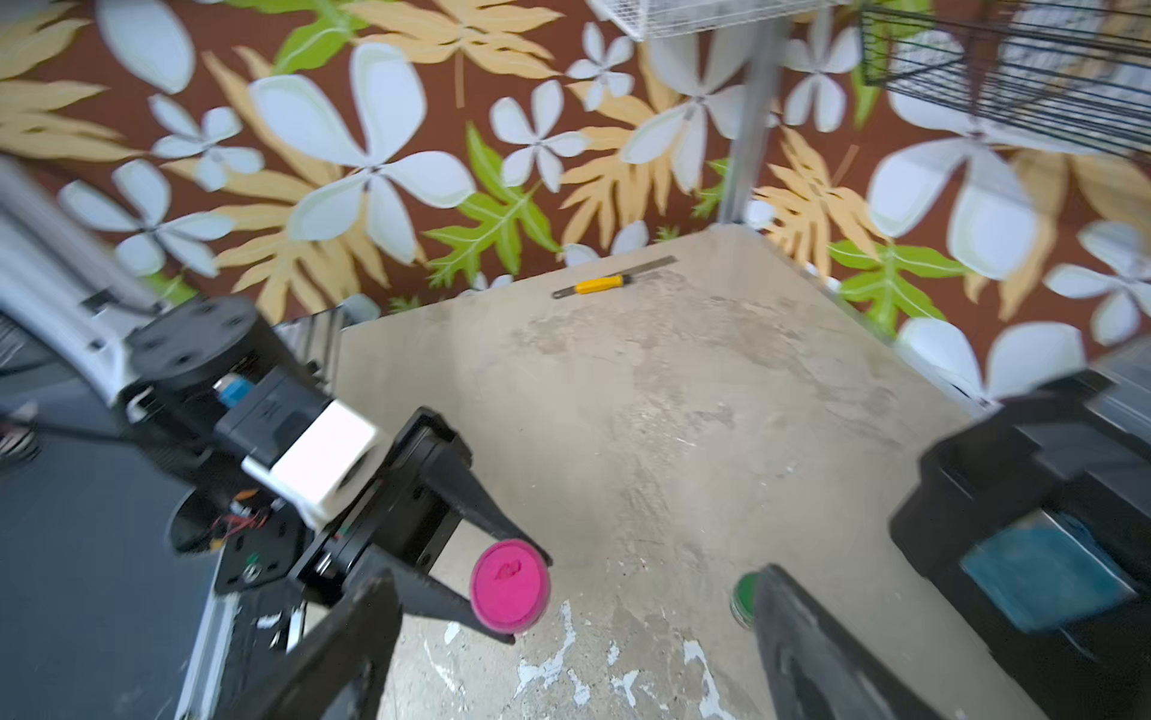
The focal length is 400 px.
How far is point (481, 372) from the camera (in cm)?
54.8
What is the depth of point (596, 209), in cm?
70.7
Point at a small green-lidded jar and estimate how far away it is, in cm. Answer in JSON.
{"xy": [737, 601], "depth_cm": 32.6}
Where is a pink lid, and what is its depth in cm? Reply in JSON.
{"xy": [509, 576], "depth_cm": 17.3}
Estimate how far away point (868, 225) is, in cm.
55.4
